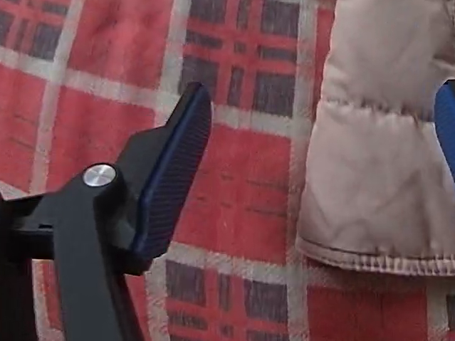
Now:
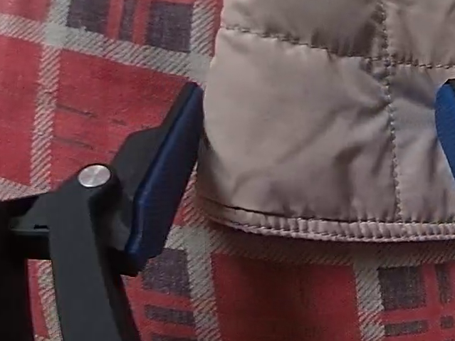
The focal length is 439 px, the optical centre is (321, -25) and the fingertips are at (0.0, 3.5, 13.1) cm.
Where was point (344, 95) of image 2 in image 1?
[428, 155]
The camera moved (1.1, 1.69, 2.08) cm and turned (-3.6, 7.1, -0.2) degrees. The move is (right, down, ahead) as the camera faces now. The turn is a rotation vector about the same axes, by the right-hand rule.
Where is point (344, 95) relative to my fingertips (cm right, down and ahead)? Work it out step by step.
Same point in image 1: (428, 155)
Lens distortion: too large to triangulate
Depth by eye ≈ 10.7 cm
Right of the camera = (x - centre x) * depth / focal length = (344 - 321) * 10.7 / 439 = 0.6 cm
Down from the camera = (y - centre y) * depth / focal length = (95 - (-25)) * 10.7 / 439 = 2.9 cm
From the fingertips = (right, down, depth) - fingertips = (0.6, 2.9, 10.7) - (0.0, 3.5, 13.1) = (0.6, -0.6, -2.4) cm
Would the fingertips close on that exact spot? maybe
